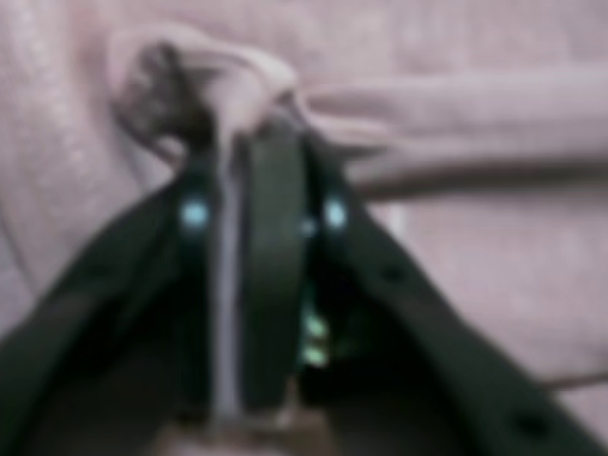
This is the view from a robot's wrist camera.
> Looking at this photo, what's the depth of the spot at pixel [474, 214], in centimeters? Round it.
Approximately 13 centimeters
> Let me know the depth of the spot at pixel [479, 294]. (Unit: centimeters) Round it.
Approximately 13 centimeters
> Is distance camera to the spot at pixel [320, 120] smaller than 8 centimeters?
Nope
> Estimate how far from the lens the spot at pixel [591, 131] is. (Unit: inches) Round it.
Approximately 5 inches
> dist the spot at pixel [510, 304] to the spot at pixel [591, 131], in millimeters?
Approximately 36 millimeters
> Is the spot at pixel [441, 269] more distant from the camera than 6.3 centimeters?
Yep
